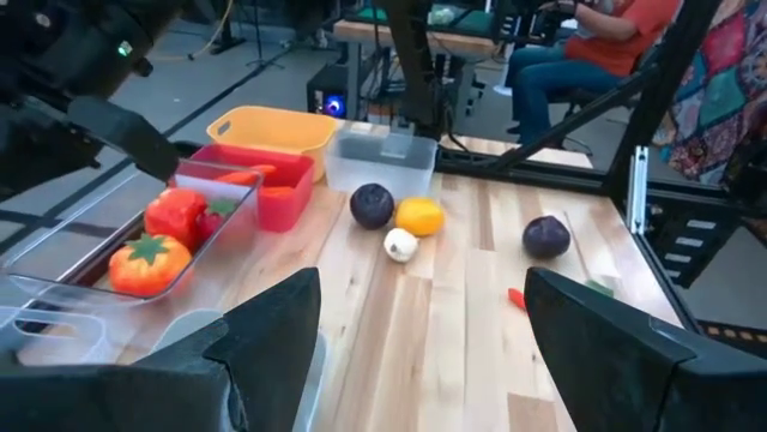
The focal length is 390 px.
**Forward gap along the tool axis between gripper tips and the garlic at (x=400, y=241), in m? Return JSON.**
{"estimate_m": 0.385}

